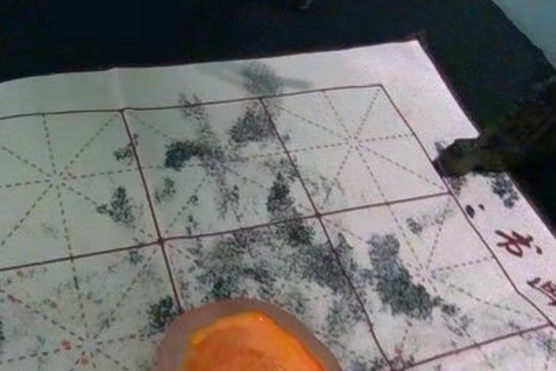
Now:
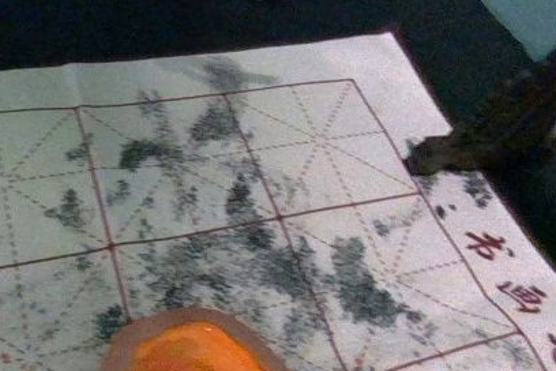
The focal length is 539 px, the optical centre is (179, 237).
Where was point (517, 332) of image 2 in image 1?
[548, 324]
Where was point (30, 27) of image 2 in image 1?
[74, 34]
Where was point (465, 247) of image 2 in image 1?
[495, 245]
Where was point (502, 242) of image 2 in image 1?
[530, 240]
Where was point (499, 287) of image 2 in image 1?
[529, 282]
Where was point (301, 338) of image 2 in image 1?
[344, 329]
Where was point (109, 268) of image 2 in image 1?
[160, 261]
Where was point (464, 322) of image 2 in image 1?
[497, 315]
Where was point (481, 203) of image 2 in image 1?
[509, 203]
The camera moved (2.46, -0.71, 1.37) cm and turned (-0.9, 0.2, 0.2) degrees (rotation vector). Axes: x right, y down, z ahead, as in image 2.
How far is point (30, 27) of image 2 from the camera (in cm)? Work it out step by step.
Match in image 1: (74, 34)
Lens distortion: small
Without the rotation = (74, 34) rotated by (0.9, -0.2, -0.2) degrees = (71, 25)
Parallax in x = 71 - 30 = 41 px
Pixels from centre = 71 - 179 = -108 px
Depth = (focal length * move right - pixels from centre * move ahead) / parallax = (539 * 2.46 - (-108) * 1.37) / 41 = (1325.94 - (-147.96)) / 41 = 1473.9 / 41 = 35.9 cm
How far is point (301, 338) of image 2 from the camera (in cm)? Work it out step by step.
Match in image 1: (344, 329)
Lens distortion: small
Without the rotation = (344, 329) rotated by (0.9, -0.2, -0.2) degrees = (342, 320)
Parallax in x = 342 - 301 = 41 px
Pixels from centre = 342 - 179 = 163 px
Depth = (focal length * move right - pixels from centre * move ahead) / parallax = (539 * 2.46 - 163 * 1.37) / 41 = (1325.94 - 223.31) / 41 = 1102.63 / 41 = 26.9 cm
